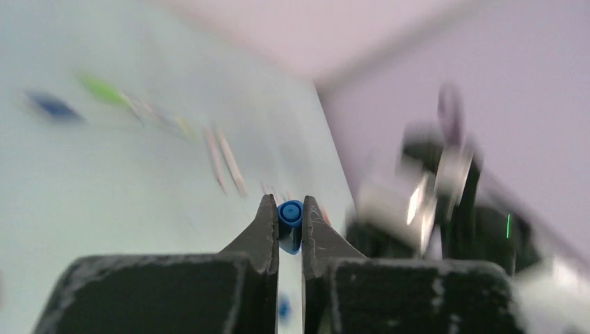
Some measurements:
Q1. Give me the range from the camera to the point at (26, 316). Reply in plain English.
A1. The picture puts the point at (26, 316) at a depth of 24.1 cm.

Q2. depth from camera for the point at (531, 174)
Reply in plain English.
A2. The point at (531, 174) sits 68.6 cm from the camera.

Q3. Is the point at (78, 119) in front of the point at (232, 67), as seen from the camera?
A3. Yes.

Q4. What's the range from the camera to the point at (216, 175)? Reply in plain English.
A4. The camera depth at the point at (216, 175) is 46.3 cm.

